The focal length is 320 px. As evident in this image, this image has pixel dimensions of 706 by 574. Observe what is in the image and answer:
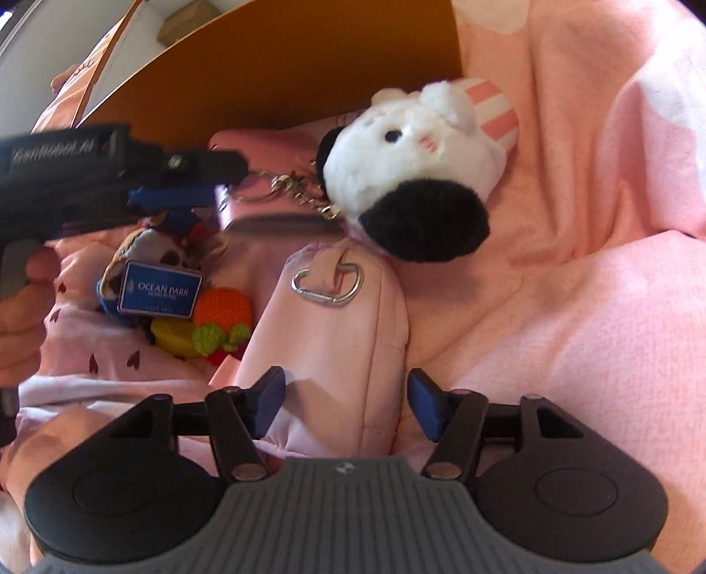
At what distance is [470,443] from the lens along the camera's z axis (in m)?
0.065

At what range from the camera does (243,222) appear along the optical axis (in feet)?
0.473

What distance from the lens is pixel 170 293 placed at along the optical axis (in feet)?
0.673

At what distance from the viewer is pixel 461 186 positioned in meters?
0.112

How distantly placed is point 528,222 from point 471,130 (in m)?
0.060

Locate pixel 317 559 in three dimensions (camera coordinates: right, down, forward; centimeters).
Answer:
(-0.4, 3.8, 3.6)

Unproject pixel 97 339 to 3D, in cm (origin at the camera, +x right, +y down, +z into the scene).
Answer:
(-18.3, 3.1, 19.0)

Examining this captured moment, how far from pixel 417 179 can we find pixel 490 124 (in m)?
0.057

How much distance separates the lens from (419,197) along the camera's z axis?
0.115 m

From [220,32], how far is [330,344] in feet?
0.565

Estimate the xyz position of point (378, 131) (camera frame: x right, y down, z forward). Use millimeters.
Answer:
(13, -69, 125)

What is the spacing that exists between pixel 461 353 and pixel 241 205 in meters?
0.127

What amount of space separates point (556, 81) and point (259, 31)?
16.2cm

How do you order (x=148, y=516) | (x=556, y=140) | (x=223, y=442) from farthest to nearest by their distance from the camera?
(x=556, y=140), (x=223, y=442), (x=148, y=516)

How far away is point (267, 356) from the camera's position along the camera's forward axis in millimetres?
145

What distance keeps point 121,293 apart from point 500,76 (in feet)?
0.959

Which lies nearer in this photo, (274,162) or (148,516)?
(148,516)

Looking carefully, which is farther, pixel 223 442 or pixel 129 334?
pixel 129 334

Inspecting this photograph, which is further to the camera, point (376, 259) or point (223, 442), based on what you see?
point (376, 259)

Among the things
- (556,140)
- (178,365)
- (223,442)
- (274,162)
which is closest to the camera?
(223,442)

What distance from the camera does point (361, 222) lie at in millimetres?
137

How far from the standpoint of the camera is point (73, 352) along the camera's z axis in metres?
0.178

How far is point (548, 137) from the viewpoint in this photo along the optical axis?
135mm
